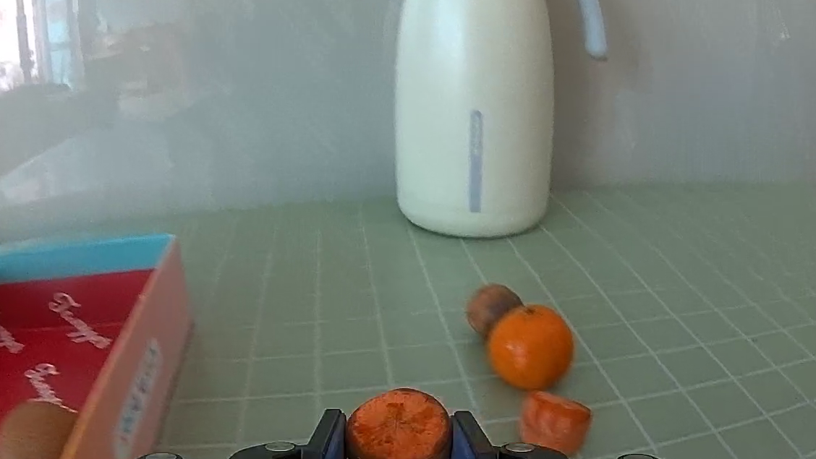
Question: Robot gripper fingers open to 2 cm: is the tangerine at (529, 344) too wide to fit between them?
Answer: yes

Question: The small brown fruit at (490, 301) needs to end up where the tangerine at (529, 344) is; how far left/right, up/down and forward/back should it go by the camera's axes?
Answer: 1.2 cm to the right, 1.9 cm down, 3.9 cm back

